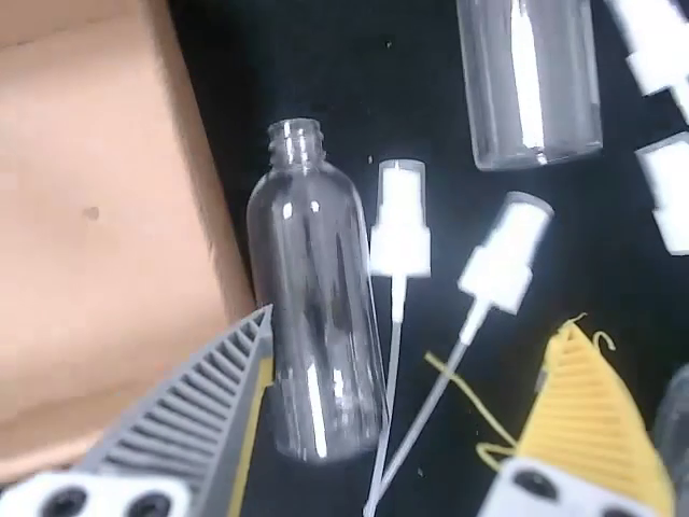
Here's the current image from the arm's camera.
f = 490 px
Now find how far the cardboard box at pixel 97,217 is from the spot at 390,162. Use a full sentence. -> The actual distance between the spot at 390,162 and the cardboard box at pixel 97,217 is close to 0.12 meters.
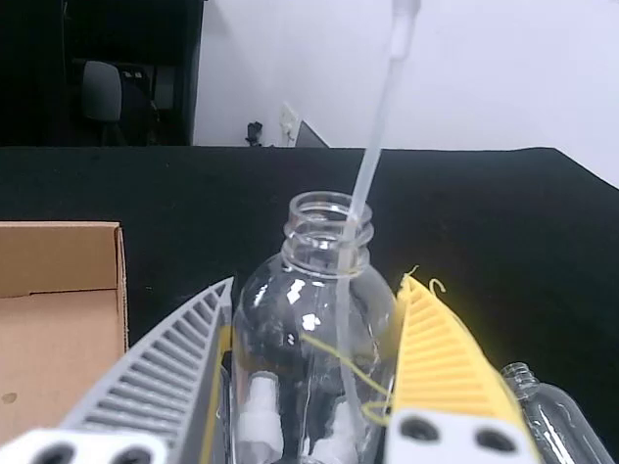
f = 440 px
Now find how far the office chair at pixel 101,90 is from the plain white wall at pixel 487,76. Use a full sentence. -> The actual distance between the plain white wall at pixel 487,76 and the office chair at pixel 101,90 is close to 0.80 meters.
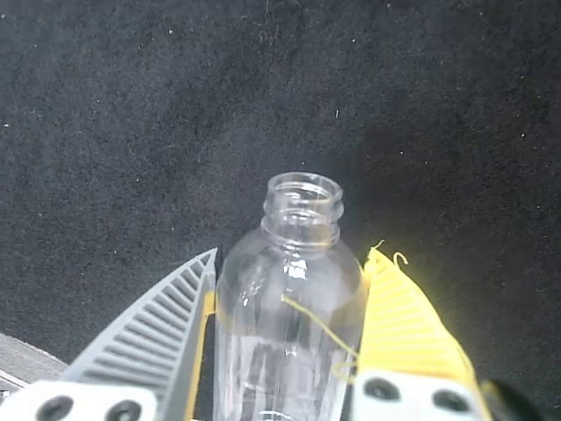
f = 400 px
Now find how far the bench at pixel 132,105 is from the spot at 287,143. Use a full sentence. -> The actual distance between the spot at 287,143 and the bench at pixel 132,105 is close to 0.07 meters.
